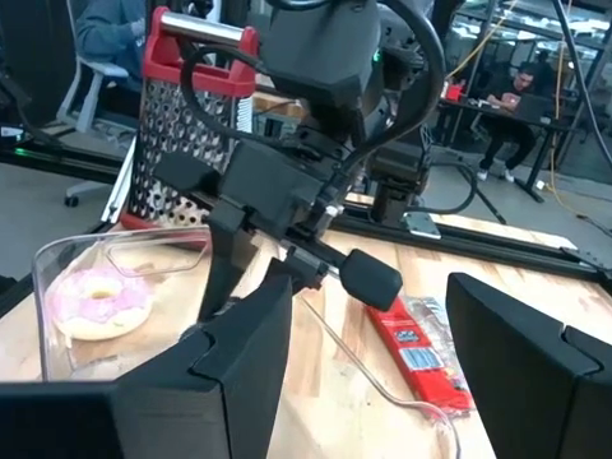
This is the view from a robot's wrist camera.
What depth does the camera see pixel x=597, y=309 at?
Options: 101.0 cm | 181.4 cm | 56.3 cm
56.3 cm
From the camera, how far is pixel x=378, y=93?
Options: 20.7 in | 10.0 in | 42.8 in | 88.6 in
10.0 in
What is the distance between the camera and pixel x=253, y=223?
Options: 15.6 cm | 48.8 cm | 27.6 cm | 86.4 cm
27.6 cm
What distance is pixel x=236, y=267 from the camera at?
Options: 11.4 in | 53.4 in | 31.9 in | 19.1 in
11.4 in
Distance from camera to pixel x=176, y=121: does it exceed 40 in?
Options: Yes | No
No
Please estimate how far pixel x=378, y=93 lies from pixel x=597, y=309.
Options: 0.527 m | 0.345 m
0.527 m
